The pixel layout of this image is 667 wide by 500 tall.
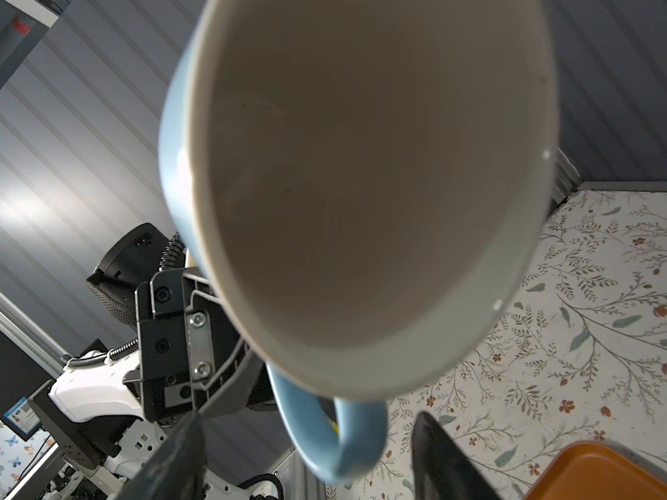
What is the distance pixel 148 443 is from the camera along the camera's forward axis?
44.3 centimetres

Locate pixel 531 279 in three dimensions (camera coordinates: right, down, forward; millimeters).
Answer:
(337, 46, 624)

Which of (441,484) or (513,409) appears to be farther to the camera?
(513,409)

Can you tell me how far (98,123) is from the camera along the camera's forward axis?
64.0cm

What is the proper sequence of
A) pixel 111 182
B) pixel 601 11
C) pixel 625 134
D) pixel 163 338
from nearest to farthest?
1. pixel 163 338
2. pixel 601 11
3. pixel 625 134
4. pixel 111 182

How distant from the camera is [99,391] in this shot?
37.9cm

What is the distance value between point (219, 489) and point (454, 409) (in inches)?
13.95

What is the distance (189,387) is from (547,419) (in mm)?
446

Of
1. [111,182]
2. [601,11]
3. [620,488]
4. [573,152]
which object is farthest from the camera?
[573,152]

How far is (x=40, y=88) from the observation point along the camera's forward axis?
0.61 metres

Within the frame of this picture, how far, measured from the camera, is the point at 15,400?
2.424ft

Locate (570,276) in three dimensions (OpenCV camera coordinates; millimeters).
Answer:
(365, 37, 566)

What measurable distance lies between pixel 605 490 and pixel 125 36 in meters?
0.93

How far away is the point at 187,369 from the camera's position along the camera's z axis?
0.17 meters

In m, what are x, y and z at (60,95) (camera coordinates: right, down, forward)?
(-0.536, -0.284, 0.621)

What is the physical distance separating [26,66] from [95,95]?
0.13 metres

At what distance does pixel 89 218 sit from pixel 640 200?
3.234ft

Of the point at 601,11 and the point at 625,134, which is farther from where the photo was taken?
the point at 625,134

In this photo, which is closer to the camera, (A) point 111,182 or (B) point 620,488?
(B) point 620,488

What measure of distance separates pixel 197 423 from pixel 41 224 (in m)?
0.81

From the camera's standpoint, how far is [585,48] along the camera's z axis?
517 mm

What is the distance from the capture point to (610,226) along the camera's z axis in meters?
0.58

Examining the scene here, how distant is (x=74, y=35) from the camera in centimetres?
60.4
